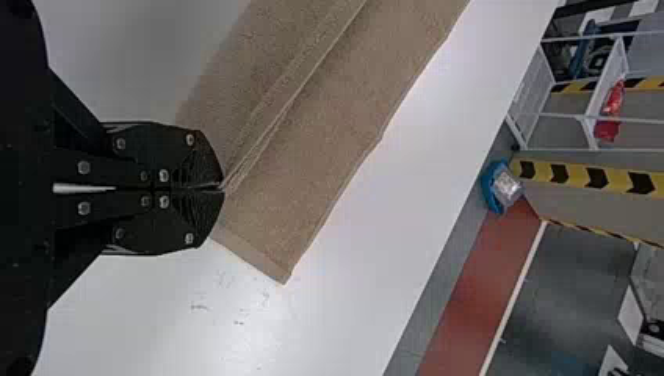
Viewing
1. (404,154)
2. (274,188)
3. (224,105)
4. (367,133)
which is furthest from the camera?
(404,154)

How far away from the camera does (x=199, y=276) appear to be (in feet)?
1.02

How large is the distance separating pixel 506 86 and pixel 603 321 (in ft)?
18.18

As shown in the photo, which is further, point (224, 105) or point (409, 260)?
point (409, 260)

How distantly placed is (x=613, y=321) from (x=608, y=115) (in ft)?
15.19

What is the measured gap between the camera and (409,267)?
0.49 metres

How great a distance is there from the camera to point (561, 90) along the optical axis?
226.6 centimetres

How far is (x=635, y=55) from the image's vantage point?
6.886ft

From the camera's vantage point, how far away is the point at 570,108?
2152mm

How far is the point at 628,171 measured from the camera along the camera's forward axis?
70.27 inches

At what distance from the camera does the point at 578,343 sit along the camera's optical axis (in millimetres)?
3993

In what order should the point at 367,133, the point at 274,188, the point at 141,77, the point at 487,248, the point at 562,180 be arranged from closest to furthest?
the point at 141,77 < the point at 274,188 < the point at 367,133 < the point at 562,180 < the point at 487,248

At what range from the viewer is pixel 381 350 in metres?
0.49

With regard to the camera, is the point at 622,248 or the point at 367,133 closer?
the point at 367,133

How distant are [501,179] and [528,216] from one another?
79.3 cm

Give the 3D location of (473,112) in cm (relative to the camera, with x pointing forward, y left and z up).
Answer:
(53.0, -21.4, 11.7)

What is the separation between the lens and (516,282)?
2665 millimetres

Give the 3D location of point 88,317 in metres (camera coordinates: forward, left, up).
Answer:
(0.263, 0.194, -0.102)

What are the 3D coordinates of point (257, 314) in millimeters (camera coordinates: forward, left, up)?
(355, 83, -134)

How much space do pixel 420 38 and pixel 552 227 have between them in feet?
10.26

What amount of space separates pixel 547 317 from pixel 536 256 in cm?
83.7

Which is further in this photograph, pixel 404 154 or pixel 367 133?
pixel 404 154

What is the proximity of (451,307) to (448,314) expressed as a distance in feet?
0.14
